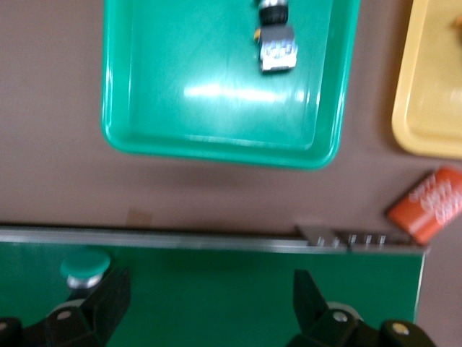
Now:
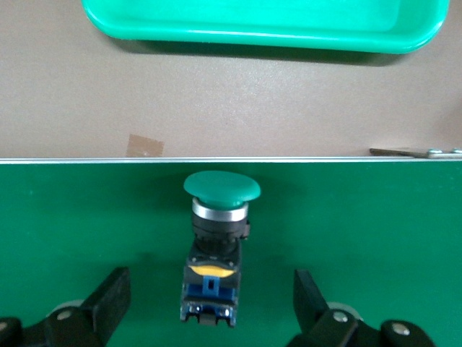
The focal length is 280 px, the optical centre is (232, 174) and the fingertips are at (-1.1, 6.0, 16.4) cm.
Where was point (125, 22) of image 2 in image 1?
[131, 142]
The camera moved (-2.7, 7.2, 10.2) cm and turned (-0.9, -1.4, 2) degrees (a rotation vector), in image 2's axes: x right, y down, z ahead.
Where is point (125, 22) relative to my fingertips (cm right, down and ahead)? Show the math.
Same point in image 1: (131, 142)
Lens distortion: small
With the camera's turn undone = (131, 142) rotated by (0.9, 1.4, -2) degrees = (137, 141)
Parallax in y = 141 − 22 = 119 px
Pixels from centre = 141 − 174 = -33 px
Depth = (focal length × move down − pixels from centre × move ahead) / parallax = (280 × 7.2 − (-33) × 10.2) / 119 = (2016 − (-336.6)) / 119 = 2352.6 / 119 = 19.8 cm
Right of the camera ≈ -7.7 cm
Down from the camera ≈ -10.9 cm
From the fingertips = (right, down, depth) − fingertips = (-7.7, -10.9, 19.8) − (-1.1, 6.0, 16.4) = (-6.6, -16.9, 3.4) cm
Is that point where the fingertips would close? no
